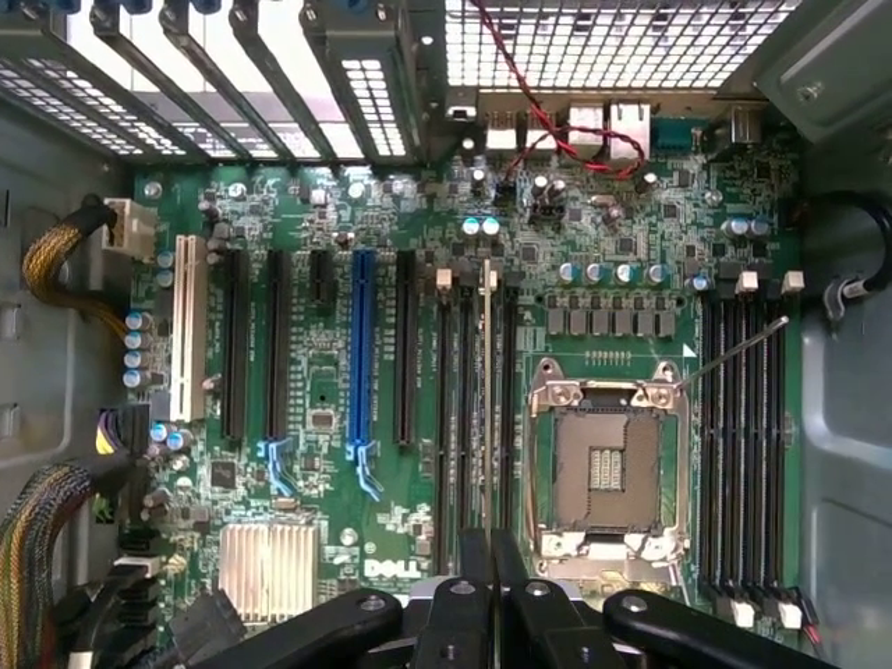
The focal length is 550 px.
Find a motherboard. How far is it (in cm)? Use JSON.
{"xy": [382, 363], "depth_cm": 26.3}
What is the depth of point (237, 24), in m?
0.157
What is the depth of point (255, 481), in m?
0.263
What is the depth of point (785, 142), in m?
0.260
